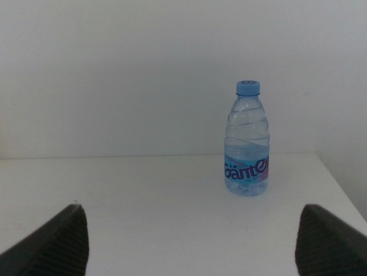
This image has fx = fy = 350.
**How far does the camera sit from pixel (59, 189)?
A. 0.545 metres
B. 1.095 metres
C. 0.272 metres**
A

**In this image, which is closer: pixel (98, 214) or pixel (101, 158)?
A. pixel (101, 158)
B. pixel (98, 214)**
B

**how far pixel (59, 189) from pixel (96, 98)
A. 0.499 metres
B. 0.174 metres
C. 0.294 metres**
B

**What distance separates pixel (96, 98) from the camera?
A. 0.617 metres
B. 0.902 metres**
A

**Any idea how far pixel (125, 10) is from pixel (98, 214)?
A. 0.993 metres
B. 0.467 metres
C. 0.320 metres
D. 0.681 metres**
C

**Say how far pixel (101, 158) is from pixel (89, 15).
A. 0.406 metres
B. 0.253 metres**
B

